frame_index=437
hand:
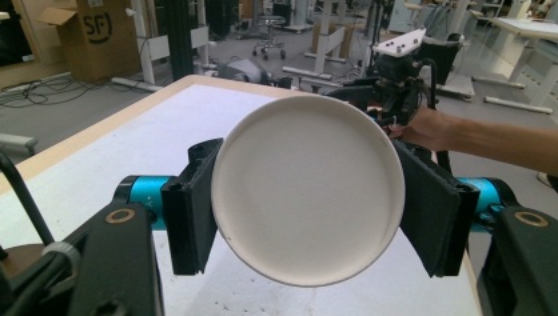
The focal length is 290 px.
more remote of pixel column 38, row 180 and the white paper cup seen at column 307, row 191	Pixel column 38, row 180.
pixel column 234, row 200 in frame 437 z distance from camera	88 millimetres.
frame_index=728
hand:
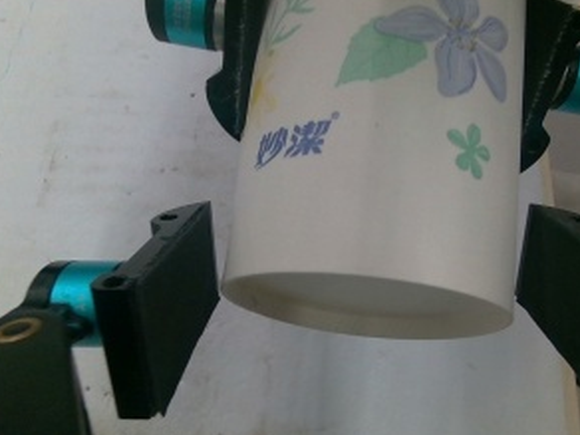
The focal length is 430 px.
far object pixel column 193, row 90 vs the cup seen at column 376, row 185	Pixel column 193, row 90.
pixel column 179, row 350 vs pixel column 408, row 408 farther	Pixel column 408, row 408.
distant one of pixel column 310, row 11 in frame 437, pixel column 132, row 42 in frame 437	Pixel column 310, row 11 in frame 437.
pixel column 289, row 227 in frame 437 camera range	86 millimetres.
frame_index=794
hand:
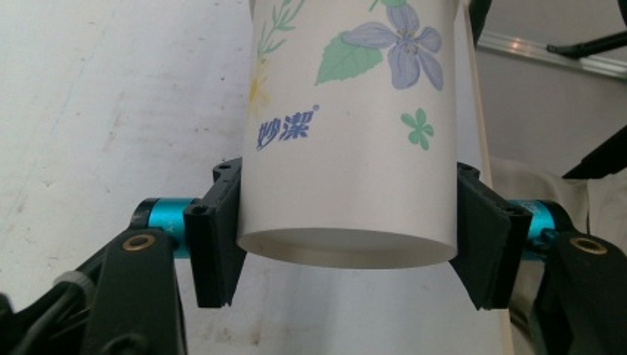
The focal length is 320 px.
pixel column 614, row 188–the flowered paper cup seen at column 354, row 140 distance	472 millimetres.
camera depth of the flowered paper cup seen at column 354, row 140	58 millimetres.
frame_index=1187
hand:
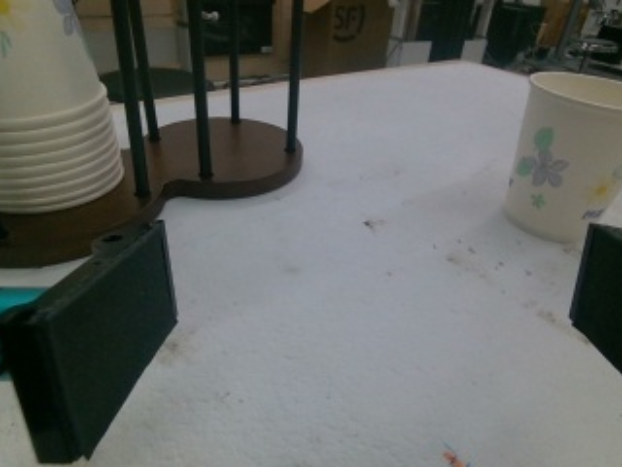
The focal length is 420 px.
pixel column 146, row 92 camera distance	266 millimetres.
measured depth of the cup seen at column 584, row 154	205 millimetres.
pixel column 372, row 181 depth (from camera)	283 millimetres.
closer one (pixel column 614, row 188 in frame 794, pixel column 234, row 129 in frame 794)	Pixel column 234, row 129 in frame 794.
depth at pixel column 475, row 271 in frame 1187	209 millimetres.
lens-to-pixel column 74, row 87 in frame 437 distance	2165 millimetres.
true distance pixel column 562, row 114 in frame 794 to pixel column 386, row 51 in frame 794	1448 millimetres.
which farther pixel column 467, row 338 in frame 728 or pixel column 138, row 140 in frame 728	Pixel column 138, row 140 in frame 728.
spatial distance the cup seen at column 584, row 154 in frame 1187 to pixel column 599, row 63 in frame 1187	4449 millimetres.
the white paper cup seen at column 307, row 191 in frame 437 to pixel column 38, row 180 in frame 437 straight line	401 millimetres.
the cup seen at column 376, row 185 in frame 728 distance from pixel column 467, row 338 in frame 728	166 millimetres.
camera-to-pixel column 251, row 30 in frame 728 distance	93 millimetres.
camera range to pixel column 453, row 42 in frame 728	70 millimetres.
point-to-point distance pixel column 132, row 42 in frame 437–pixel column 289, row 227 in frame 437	2764 millimetres.
